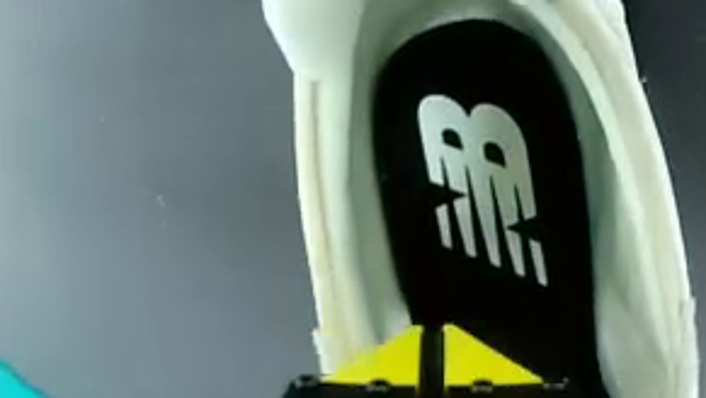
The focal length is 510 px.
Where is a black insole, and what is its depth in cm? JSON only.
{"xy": [481, 185], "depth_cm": 13.7}
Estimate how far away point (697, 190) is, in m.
0.163
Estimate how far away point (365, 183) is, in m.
0.129
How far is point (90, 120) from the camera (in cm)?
24.4
